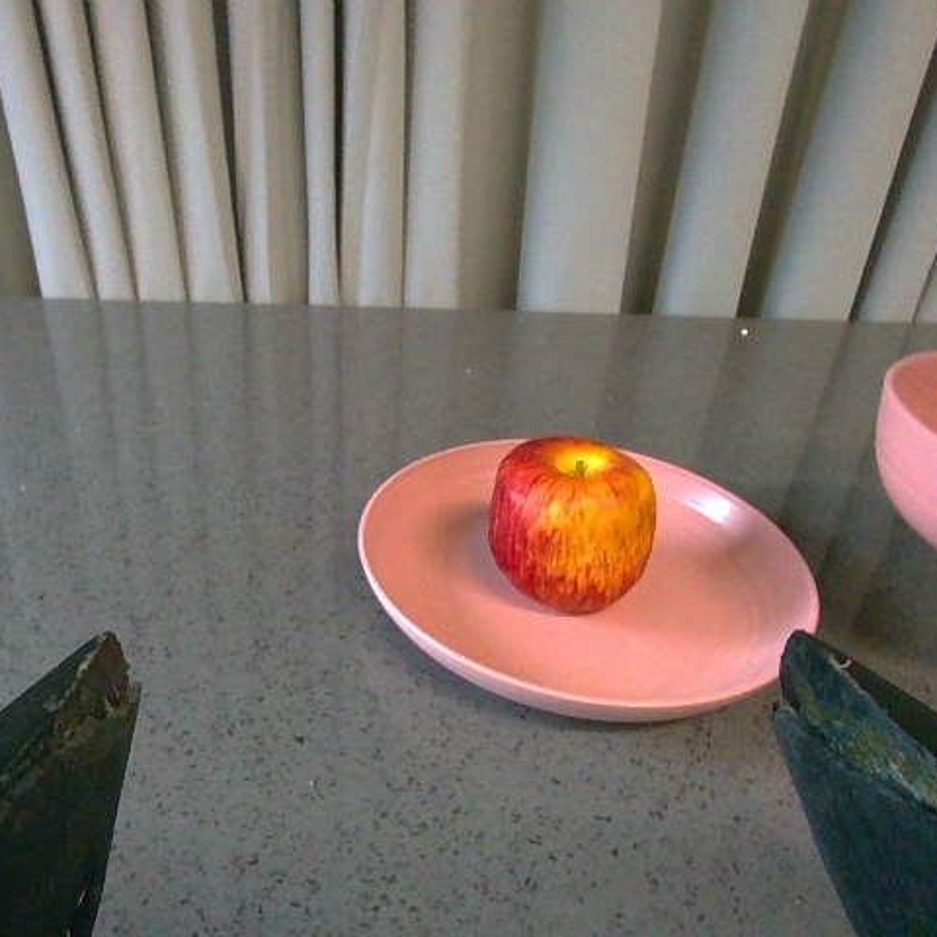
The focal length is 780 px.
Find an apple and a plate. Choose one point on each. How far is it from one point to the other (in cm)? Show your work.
Apple: pixel (574, 524), depth ≈ 30.4 cm
Plate: pixel (684, 652), depth ≈ 31.8 cm
Gap in the image plane ≈ 7.2 cm
Depth gap = 31.8 - 30.4 = 1.4 cm
Straight-line distance = √(gap in the image plane² + depth gap²) = √(7.2² + 1.4²) = 7.3 cm
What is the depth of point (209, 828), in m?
0.248
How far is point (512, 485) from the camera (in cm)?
32.5
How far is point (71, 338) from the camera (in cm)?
64.6
